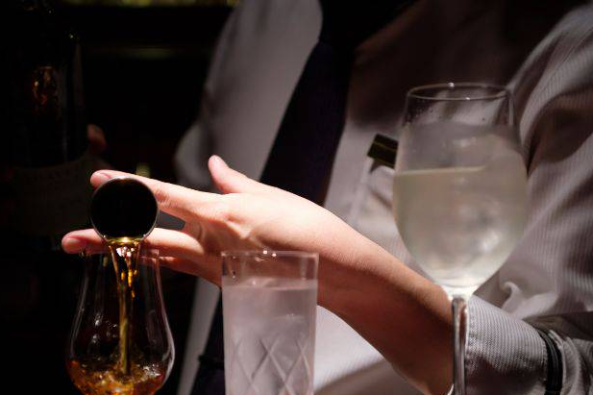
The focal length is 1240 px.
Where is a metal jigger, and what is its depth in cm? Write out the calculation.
Location: (123, 209)
Endpoints: (91, 207), (158, 212)
Apparent size = √((158 − 91)² + (212 − 207)²) = 67 px
Actual size ≈ 3.9 cm
Distance from the camera = focal length × actual size / apparent size = 1240 × 3.9 / 67 = 72.2 cm
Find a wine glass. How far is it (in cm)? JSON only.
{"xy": [459, 222], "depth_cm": 68.2}
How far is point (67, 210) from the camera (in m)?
1.039
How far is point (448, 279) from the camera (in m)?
0.703
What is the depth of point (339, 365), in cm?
106.5
